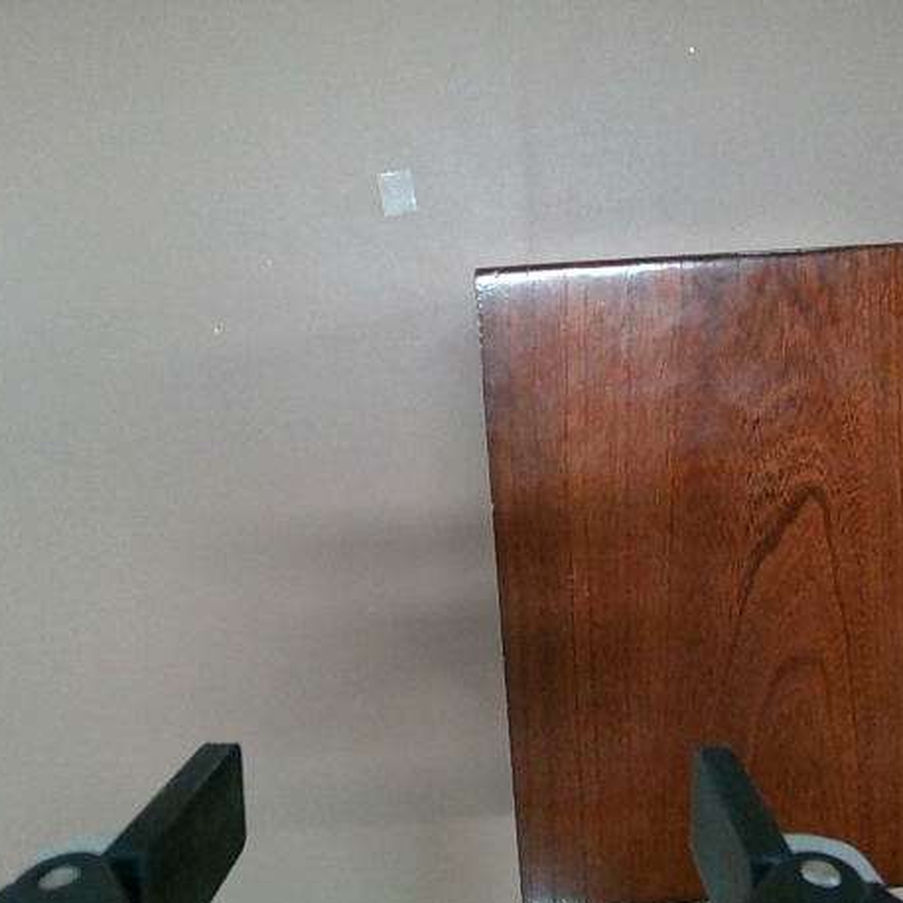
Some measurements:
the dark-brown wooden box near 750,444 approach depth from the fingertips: 8.4 in.
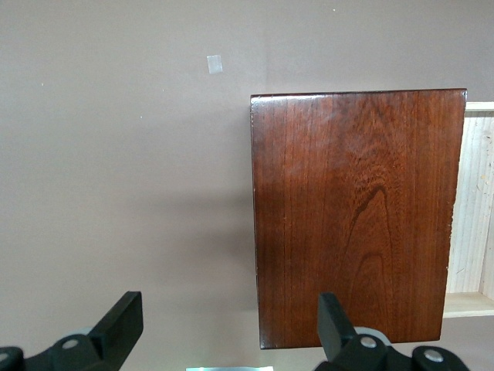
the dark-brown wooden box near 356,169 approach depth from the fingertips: 8.3 in.
